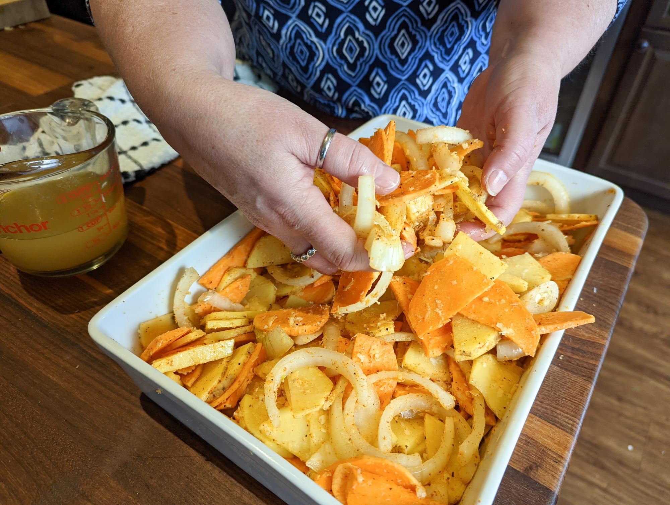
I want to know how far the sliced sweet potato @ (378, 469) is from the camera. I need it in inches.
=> Roughly 12 inches from the viewpoint.
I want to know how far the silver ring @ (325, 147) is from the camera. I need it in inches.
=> Roughly 13 inches from the viewpoint.
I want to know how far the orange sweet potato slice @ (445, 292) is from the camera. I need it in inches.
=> Roughly 14 inches from the viewpoint.
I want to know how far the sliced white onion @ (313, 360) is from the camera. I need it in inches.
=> Roughly 14 inches from the viewpoint.
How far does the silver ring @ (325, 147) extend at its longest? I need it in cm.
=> I'd put the silver ring @ (325, 147) at 2 centimetres.
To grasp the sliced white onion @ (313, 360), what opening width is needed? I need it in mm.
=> Close to 56 millimetres.
